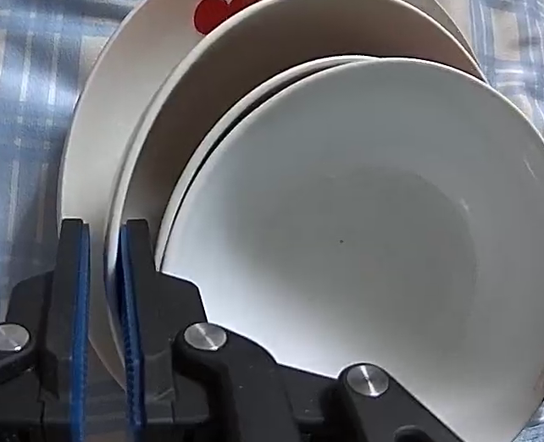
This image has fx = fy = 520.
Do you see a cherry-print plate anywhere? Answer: Yes.
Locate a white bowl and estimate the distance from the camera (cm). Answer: <366, 227>, 15 cm
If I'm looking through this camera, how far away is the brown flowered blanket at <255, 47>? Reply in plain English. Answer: I don't see the brown flowered blanket anywhere in the frame.
